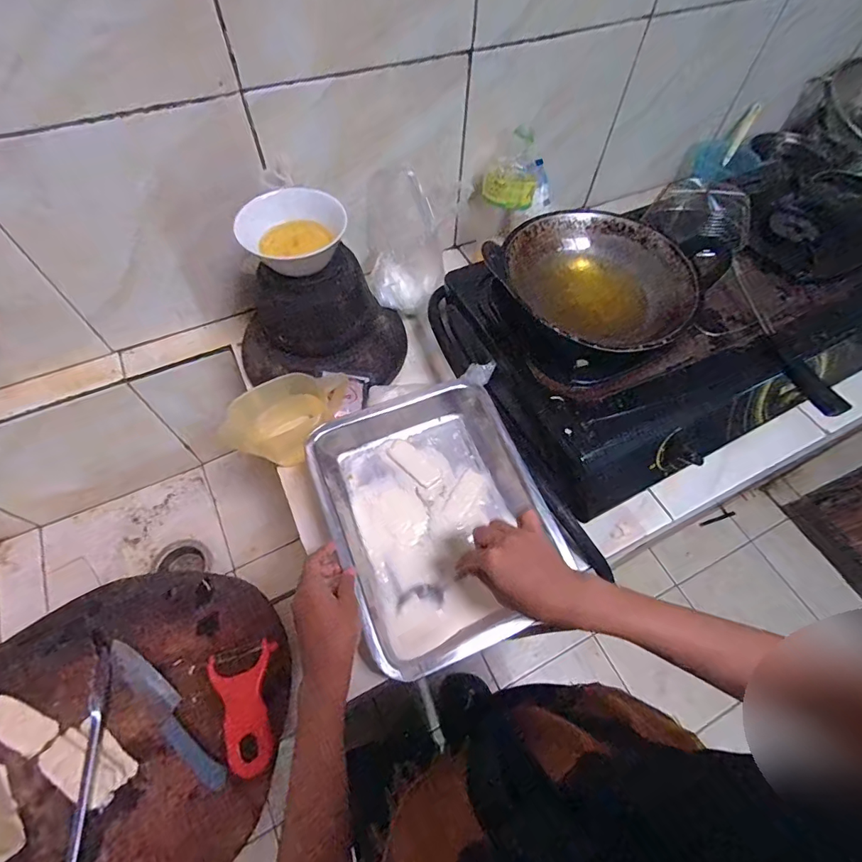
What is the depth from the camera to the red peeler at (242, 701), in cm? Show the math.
Edges: (263, 640), (259, 776)
Real span across the line of sight ≈ 13.3 cm
Span in the image = sqrt((263 - 259)^2 + (776 - 640)^2) = 136 px
Focal length ≈ 440 px
Distance from the camera = focal length * real span / span in the image = 440 * 13.3 / 136 = 43.0 cm
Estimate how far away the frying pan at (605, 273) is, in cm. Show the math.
Edges: (482, 246), (694, 316)
Real span across the line of sight ≈ 28.5 cm
Span in the image = sqrt((694 - 482)^2 + (316 - 246)^2) = 223 px
Distance from the camera = focal length * real span / span in the image = 440 * 28.5 / 223 = 56.2 cm
